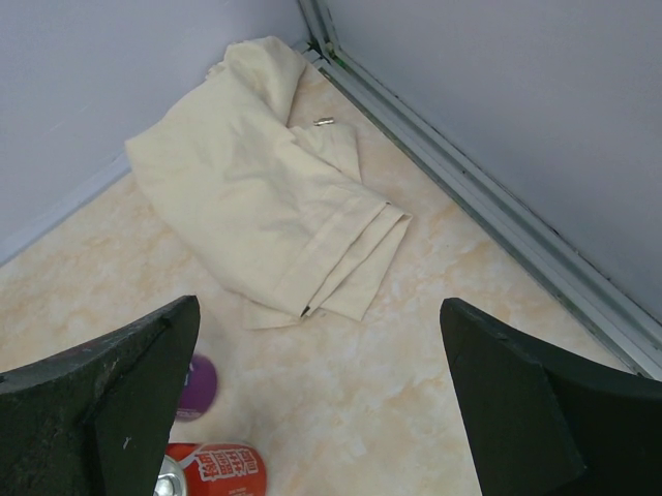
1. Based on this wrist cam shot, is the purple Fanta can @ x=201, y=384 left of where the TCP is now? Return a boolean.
true
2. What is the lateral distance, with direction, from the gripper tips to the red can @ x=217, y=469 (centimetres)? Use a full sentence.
For the fingers to line up with the red can @ x=217, y=469, the hand should shift 7.5 cm to the left.
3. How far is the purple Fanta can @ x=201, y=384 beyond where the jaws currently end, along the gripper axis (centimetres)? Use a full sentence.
The fingertips would draw even with the purple Fanta can @ x=201, y=384 after a forward move of 6.5 cm.
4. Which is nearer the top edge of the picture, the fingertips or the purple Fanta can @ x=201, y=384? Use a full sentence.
The fingertips are closer to the top edge than the purple Fanta can @ x=201, y=384.
